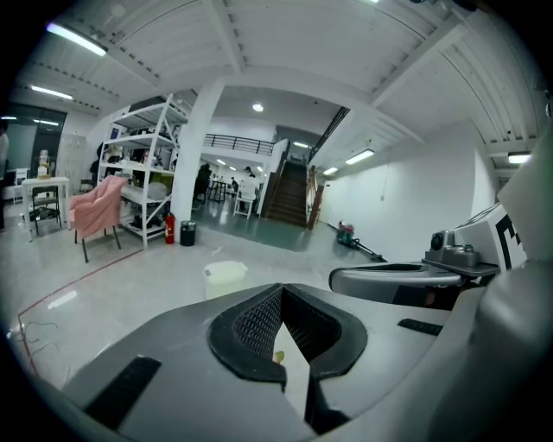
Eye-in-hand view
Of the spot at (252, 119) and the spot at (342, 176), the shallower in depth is the spot at (342, 176).
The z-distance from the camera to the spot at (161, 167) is 1.32 m.
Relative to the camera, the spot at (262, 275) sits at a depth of 1.53 m.
